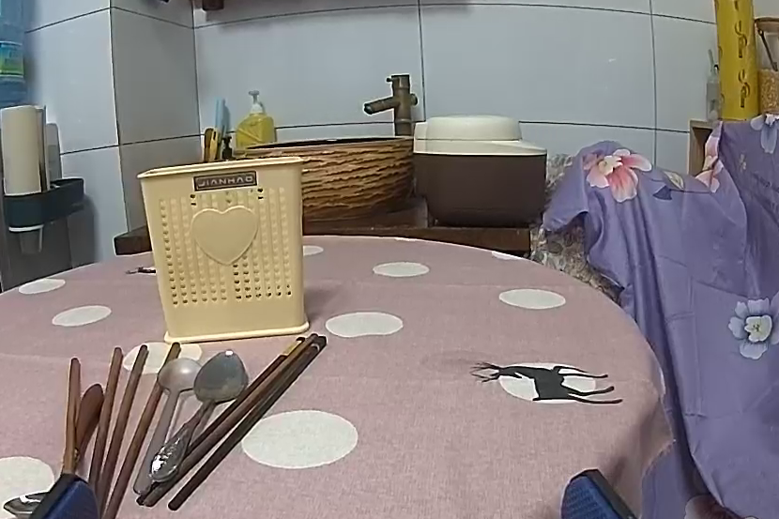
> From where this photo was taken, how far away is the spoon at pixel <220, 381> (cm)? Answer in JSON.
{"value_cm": 41.4}
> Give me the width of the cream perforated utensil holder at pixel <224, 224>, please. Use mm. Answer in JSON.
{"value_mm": 131}
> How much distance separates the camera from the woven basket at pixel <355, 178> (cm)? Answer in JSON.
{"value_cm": 103.7}
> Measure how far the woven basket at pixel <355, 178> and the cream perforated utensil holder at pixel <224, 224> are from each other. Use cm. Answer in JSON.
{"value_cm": 59.0}
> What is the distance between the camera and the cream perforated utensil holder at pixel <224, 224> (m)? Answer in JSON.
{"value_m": 0.489}
